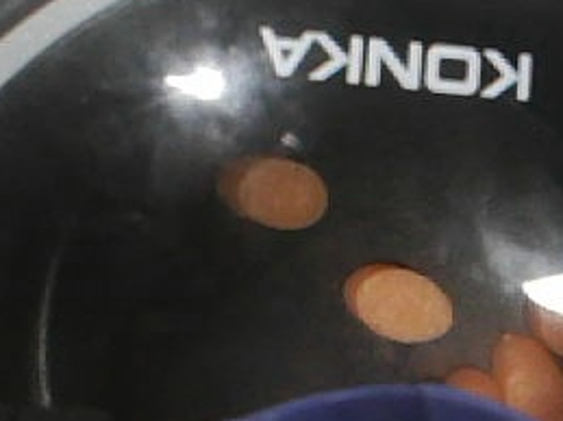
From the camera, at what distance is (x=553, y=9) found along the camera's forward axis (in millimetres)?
203

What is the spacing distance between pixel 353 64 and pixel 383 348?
64 mm

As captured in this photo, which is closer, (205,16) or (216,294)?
(205,16)

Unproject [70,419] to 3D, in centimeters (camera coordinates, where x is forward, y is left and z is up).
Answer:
(10.5, 2.0, -2.0)

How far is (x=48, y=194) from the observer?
21.4 centimetres

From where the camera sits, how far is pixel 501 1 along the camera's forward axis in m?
0.20

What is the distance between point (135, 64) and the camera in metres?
0.21

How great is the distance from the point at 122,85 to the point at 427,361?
88mm

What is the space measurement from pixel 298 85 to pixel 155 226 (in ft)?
0.14

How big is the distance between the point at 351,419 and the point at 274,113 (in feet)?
0.41

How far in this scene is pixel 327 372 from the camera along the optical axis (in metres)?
0.23

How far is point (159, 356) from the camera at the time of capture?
23.2 centimetres

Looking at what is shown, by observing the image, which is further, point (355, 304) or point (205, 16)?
point (355, 304)

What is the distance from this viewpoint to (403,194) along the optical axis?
22.6 cm

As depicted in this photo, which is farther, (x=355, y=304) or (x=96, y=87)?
(x=355, y=304)

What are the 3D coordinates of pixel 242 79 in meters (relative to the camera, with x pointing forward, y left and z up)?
(0.215, 0.008, 0.026)

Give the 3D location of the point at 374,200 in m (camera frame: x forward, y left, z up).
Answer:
(0.226, -0.020, 0.002)

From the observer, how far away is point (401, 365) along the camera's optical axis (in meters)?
0.23

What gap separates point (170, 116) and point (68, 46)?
0.03m

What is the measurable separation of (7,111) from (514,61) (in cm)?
9.7

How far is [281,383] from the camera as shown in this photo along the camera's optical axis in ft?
0.77
